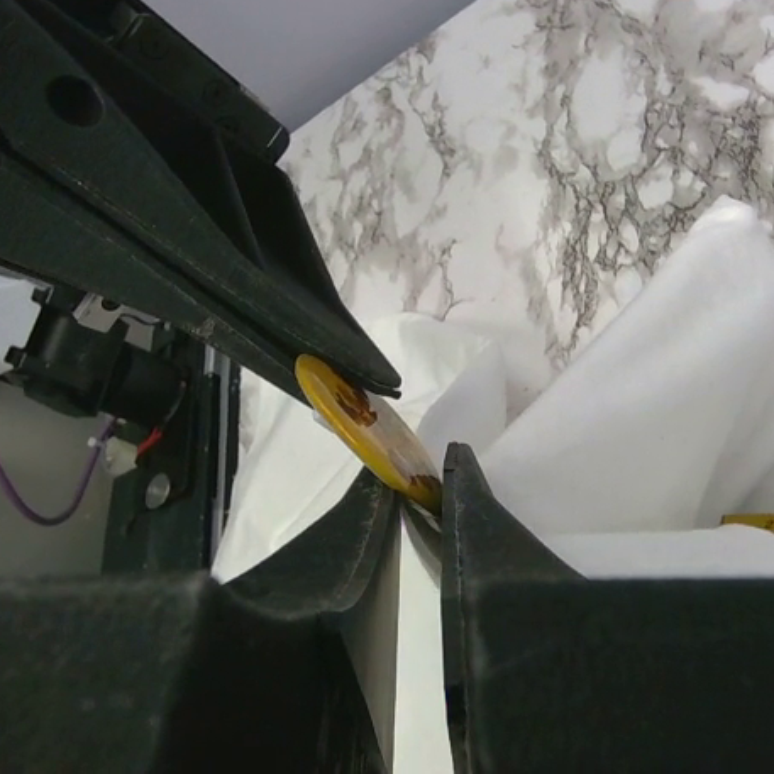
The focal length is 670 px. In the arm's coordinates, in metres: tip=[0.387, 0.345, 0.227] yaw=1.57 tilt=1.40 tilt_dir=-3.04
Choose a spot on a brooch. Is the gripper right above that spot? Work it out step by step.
Brooch: pixel (356, 419)
Spot straight below the gripper: (675, 594)
Offset right in the picture ≈ 0.000 m
Offset up in the picture ≈ 0.000 m
Picture right, in the arm's axes = (cos(yaw), sin(yaw)) = (cos(1.57), sin(1.57)) = (0.001, 1.000)
Picture up, in the arm's axes = (-sin(yaw), cos(yaw)) = (-1.000, 0.001)
Move = offset right × picture right + offset up × picture up = 0.000 × (0.001, 1.000) + 0.000 × (-1.000, 0.001) = (0.000, 0.000) m
Goal = tip + move = (0.387, 0.345) + (0.000, 0.000) = (0.387, 0.345) m
Distance to move = √(0.000² + 0.000²) = 0.000 m
Lined up (within 0.02 m)? 0.000 < 0.02, so yes
